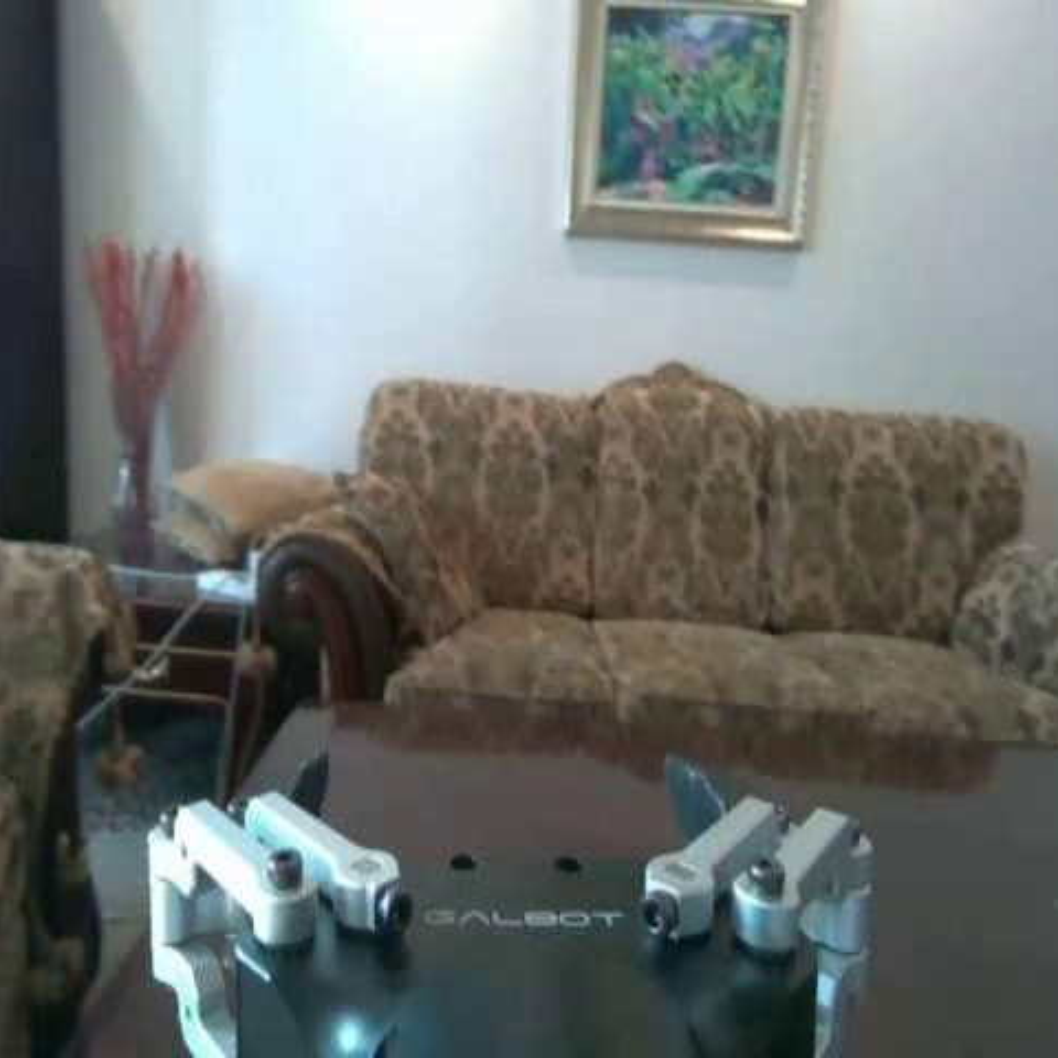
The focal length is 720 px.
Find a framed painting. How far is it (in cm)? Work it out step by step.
Pixel: (697, 93)
Endpoints: (577, 112), (814, 125)
Size in the image = sqrt((814 - 577)^2 + (125 - 112)^2) = 237 px
True size ≈ 79.8 cm
Distance = focal length * true size / size in the image = 720 * 79.8 / 237 = 242.4 cm
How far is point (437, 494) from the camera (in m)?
2.27
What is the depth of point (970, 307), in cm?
243.9
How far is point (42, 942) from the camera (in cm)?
119.7
